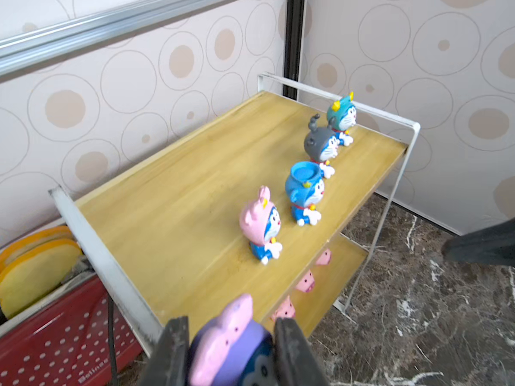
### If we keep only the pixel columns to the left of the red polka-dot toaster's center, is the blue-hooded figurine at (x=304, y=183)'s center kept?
No

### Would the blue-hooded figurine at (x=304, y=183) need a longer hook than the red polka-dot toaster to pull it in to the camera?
No

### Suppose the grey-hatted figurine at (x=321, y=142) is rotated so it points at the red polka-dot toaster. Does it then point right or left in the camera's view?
Left

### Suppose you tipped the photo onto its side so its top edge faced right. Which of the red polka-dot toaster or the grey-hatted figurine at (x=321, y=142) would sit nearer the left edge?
The red polka-dot toaster

